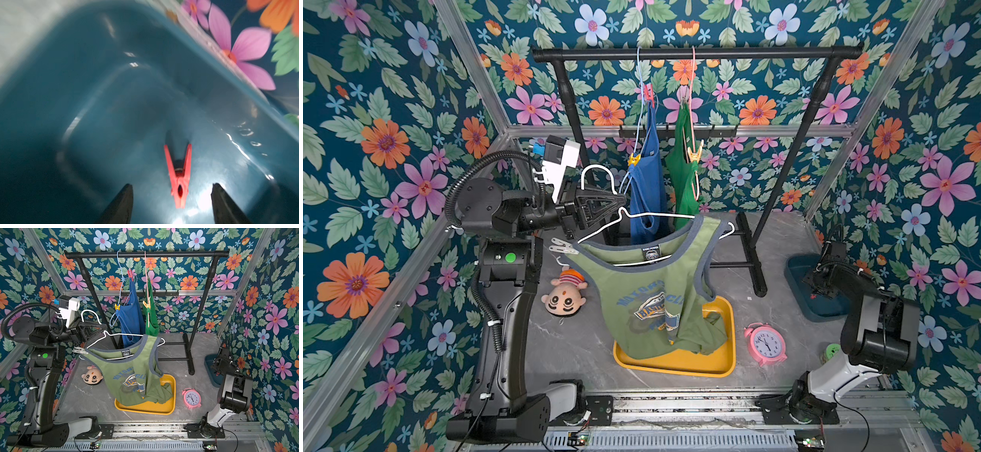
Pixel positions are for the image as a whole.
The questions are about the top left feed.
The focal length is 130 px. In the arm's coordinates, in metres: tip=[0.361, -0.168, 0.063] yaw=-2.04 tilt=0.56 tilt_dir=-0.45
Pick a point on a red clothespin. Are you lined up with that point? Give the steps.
Red clothespin: at (178, 176)
Spot straight below the gripper: (170, 173)
Gap right in the picture ~ 0.008 m
Gap up in the picture ~ -0.003 m
Picture right, in the arm's axes = (cos(yaw), sin(yaw)) = (cos(-2.04), sin(-2.04)) = (-0.452, -0.892)
Picture up, in the arm's axes = (-sin(yaw), cos(yaw)) = (0.892, -0.452)
Move = gap right * picture right + gap up * picture up = 0.008 * (-0.452, -0.892) + (-0.003) * (0.892, -0.452) = (-0.006, -0.006) m
New position = tip + move = (0.361, -0.168) + (-0.006, -0.006) = (0.355, -0.174) m
Length of the move = sqrt((-0.006)**2 + (-0.006)**2) = 0.008 m
Lined up (within 0.02 m)? 0.008 < 0.02, so yes
